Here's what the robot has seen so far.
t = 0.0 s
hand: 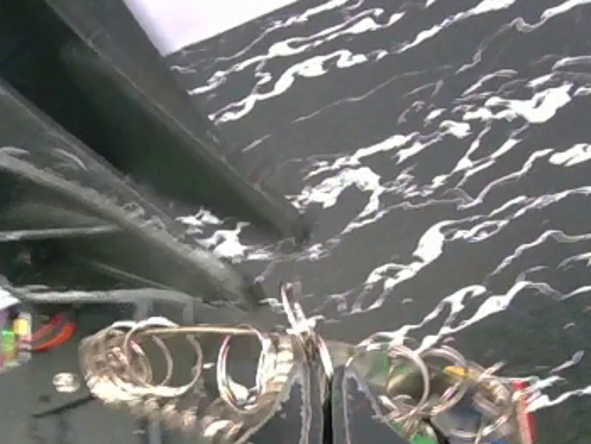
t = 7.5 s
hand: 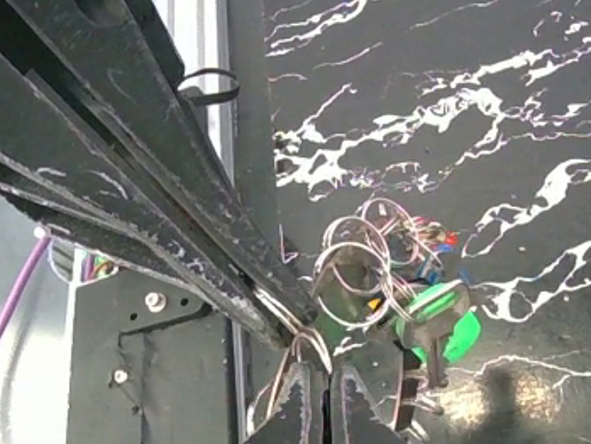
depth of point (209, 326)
About 43.0 cm.

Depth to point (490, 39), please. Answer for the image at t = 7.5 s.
Maybe 45.5 cm.

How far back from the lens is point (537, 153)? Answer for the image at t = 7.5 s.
39.8 cm from the camera.

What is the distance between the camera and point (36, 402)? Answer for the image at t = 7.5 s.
That's 46.1 cm.

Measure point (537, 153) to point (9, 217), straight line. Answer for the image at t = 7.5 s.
Straight line: 42.2 cm.

